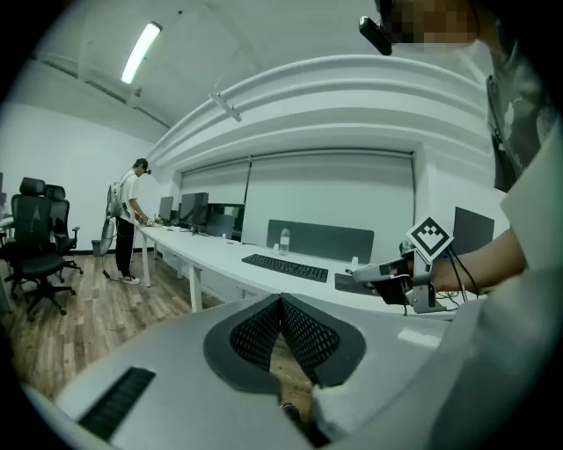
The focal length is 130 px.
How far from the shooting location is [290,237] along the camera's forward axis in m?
1.02

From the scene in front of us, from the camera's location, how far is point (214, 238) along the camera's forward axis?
48.76 inches

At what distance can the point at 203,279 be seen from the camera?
1.54m

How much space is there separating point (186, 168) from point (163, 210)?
895mm

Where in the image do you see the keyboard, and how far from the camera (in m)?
(284, 267), 0.631 m

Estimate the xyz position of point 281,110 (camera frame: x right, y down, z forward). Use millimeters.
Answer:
(0, -1126, 1056)

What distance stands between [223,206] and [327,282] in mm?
1668

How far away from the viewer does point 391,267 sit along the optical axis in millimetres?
185

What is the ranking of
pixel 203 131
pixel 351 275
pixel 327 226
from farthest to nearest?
1. pixel 203 131
2. pixel 327 226
3. pixel 351 275

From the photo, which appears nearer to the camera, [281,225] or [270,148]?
[281,225]

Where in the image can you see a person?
[130, 220]

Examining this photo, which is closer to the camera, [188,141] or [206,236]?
[206,236]

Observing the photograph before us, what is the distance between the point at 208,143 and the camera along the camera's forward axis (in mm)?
1588

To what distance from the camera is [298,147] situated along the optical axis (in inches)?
49.51

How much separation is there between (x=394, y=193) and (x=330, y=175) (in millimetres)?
612

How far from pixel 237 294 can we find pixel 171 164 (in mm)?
2963

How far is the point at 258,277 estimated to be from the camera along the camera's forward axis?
0.51 meters

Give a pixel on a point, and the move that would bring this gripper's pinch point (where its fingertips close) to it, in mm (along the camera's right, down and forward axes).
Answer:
[282, 302], offset (-7, 8, -14)

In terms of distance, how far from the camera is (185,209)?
144.0 centimetres

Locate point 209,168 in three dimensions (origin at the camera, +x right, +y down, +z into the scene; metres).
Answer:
(-1.188, -0.946, 1.937)
